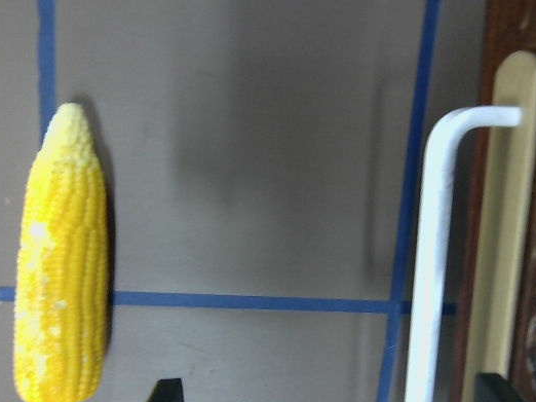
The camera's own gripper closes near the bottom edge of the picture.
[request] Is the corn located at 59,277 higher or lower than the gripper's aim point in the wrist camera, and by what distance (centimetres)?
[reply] Up by 0.9 cm.
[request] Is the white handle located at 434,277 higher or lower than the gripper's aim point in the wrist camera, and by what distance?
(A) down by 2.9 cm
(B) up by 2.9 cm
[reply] (B)
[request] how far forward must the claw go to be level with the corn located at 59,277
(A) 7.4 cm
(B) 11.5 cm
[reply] (B)
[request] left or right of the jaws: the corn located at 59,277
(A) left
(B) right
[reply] (A)
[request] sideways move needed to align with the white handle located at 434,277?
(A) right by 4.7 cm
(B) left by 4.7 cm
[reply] (A)
